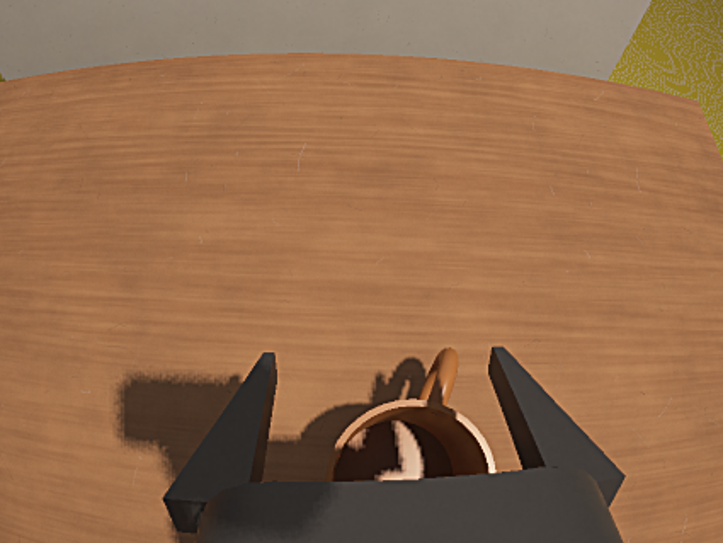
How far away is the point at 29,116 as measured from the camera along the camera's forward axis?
0.378 metres

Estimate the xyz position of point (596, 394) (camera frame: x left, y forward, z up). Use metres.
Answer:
(-0.161, 0.300, -0.083)

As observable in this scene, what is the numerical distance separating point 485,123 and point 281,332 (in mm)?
235

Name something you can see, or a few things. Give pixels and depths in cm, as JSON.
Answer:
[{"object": "mug", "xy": [412, 440], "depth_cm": 28.2}]

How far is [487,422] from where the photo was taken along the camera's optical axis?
0.291 m

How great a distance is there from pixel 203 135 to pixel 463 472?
0.311m

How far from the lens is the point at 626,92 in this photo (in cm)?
41.1

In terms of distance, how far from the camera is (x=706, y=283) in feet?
1.100

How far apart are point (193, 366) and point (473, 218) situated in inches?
8.67

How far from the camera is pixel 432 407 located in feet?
0.705

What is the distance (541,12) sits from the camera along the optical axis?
53.9 cm

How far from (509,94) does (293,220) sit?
22.2 centimetres

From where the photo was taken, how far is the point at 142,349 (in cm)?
30.0

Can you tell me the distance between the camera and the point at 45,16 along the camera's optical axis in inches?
20.18

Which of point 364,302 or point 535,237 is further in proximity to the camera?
point 535,237

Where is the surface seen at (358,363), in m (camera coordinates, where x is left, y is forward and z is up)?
(0.002, 0.304, -0.058)
